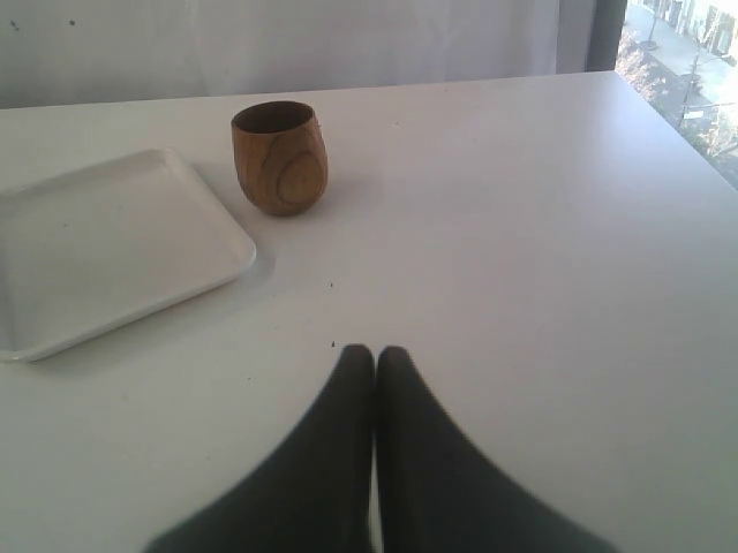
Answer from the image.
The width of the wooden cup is 7.8 centimetres.
